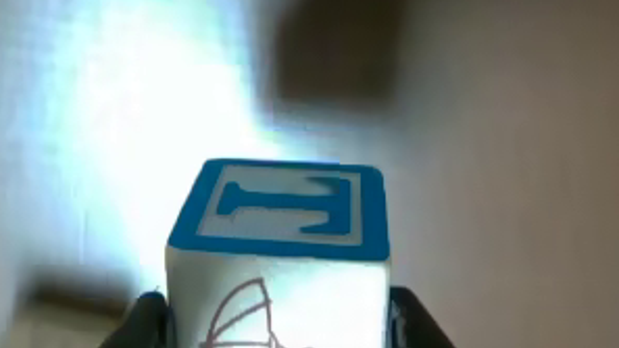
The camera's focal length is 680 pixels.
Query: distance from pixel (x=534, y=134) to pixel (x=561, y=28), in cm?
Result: 2.3
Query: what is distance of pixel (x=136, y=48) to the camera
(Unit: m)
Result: 0.133
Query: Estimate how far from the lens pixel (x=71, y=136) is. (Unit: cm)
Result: 14.6
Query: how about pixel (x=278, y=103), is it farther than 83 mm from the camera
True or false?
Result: True
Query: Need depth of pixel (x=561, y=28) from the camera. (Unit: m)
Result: 0.129
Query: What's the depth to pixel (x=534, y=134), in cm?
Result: 14.2
